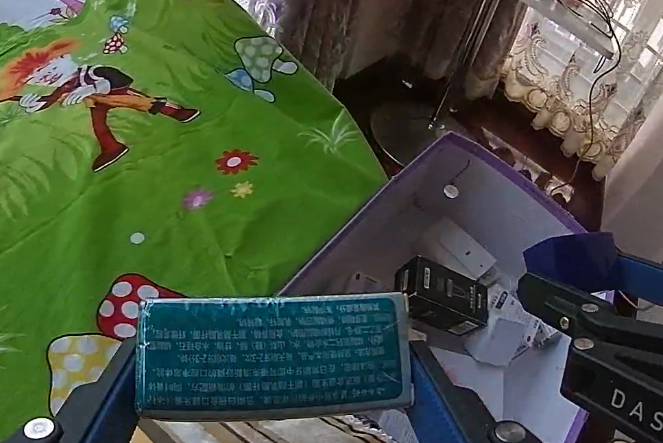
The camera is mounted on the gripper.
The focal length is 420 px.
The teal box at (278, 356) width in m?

0.030 metres

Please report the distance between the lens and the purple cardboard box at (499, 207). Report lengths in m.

0.423 metres

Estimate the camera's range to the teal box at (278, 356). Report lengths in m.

0.098 metres

